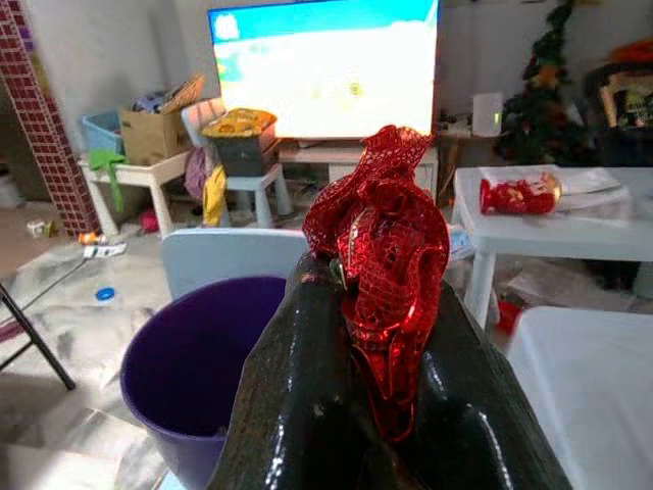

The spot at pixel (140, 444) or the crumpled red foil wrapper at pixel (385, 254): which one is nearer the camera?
The crumpled red foil wrapper at pixel (385, 254).

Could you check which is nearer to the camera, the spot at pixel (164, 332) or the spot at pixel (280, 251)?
The spot at pixel (164, 332).

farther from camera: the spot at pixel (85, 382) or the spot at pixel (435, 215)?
The spot at pixel (85, 382).

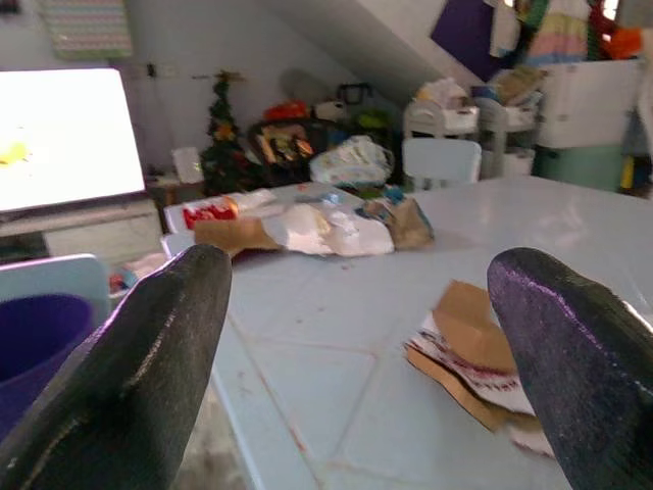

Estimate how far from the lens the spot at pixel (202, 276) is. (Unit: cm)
8.2 cm.

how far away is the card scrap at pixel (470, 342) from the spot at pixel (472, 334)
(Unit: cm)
1.0 cm.

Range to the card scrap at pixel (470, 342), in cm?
33.3 cm.

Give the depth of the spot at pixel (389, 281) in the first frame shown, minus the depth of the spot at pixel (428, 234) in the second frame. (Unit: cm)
-47.8 cm.

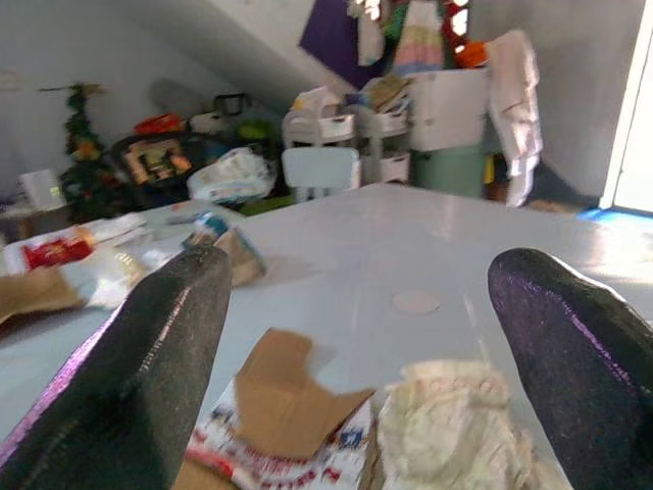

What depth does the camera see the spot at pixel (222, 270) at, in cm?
9.4 cm.

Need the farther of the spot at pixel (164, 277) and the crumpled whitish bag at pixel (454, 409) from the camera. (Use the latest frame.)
The crumpled whitish bag at pixel (454, 409).

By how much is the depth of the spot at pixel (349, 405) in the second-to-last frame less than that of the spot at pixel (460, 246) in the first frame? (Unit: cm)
86.8 cm.

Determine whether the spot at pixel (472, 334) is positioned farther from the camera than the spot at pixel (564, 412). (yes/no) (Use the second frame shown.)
Yes.

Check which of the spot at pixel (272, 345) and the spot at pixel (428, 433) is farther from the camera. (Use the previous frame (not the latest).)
The spot at pixel (272, 345).

